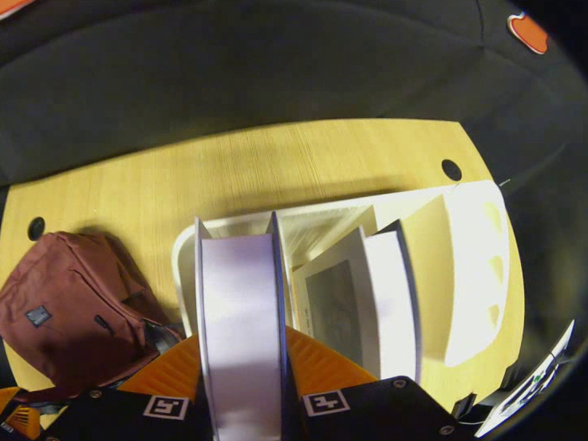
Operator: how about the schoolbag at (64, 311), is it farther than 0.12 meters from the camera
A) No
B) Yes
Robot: B)
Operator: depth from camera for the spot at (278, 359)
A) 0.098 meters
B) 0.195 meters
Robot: A)
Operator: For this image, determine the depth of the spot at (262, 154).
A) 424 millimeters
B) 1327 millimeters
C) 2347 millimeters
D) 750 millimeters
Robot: A)
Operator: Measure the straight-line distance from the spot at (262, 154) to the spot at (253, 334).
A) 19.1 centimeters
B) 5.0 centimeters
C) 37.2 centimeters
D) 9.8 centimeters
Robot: C)
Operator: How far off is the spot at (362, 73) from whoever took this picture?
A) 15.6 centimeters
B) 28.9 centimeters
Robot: B)
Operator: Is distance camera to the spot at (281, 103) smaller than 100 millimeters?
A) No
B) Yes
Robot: A)
